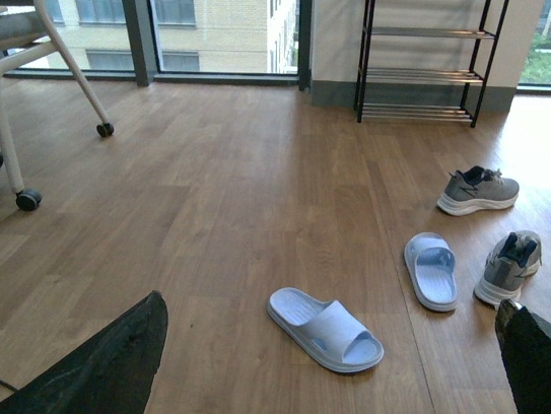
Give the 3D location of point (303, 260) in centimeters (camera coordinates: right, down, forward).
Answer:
(6.4, 12.0, 90.7)

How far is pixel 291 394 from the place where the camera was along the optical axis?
2.041 ft

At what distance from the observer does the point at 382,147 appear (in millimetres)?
1490

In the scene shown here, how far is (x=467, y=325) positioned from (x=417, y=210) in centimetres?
41.3

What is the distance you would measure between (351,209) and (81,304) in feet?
2.247

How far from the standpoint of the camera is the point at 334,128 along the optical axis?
1.676 metres

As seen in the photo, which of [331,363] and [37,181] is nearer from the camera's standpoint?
[331,363]

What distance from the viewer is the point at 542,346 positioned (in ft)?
0.257

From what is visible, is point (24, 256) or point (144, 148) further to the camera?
point (144, 148)

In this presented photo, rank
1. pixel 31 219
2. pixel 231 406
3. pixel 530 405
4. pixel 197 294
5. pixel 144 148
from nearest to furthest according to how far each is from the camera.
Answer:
pixel 530 405
pixel 231 406
pixel 197 294
pixel 31 219
pixel 144 148

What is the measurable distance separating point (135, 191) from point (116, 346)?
120.6cm

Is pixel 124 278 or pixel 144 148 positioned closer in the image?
pixel 124 278

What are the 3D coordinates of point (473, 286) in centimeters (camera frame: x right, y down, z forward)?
(41.5, 16.7, 82.4)

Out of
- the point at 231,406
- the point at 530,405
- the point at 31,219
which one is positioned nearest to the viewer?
the point at 530,405

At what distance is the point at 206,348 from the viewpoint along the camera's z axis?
69.9 cm

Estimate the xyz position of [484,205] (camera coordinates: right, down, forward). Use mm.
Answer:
(573, -4, 1083)

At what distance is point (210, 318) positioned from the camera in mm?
759

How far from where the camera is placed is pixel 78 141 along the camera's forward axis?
1592 millimetres

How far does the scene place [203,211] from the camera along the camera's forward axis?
1.102m

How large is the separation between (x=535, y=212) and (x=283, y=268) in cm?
72.8

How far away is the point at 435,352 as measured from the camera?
2.243 ft

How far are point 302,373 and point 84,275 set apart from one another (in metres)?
0.515

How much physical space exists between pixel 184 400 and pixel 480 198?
2.954 ft
